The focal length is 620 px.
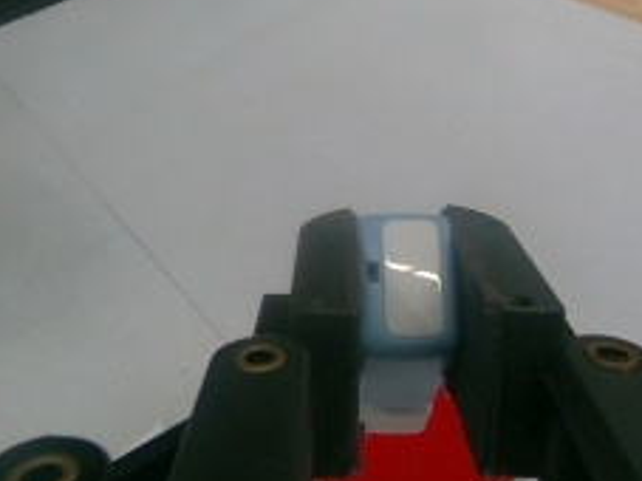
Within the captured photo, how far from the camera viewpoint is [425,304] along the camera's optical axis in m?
0.088

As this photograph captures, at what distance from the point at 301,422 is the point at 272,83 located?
11.90 inches

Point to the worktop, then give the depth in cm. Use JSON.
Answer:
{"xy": [626, 171], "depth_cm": 26.5}

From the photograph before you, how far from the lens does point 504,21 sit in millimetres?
361

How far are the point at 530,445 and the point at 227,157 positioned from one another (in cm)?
24.8

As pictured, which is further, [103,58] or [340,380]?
[103,58]

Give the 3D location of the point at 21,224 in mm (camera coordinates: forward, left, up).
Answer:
(289, 139, 7)

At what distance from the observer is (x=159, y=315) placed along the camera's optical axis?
0.801ft

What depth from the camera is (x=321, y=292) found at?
0.080 meters

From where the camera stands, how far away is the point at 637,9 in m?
0.383

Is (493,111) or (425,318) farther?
(493,111)

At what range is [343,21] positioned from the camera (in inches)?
15.02

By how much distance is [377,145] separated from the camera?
0.974 feet

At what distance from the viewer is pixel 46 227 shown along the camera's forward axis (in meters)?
0.285

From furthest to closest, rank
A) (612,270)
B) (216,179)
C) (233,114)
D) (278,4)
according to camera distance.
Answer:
(278,4)
(233,114)
(216,179)
(612,270)

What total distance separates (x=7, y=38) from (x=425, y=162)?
0.303 m

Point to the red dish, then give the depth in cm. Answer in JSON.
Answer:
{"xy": [411, 468], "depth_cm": 17.8}

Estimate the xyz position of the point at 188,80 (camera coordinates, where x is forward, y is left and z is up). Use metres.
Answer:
(0.356, 0.077, 0.093)

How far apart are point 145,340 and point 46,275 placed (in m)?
0.062
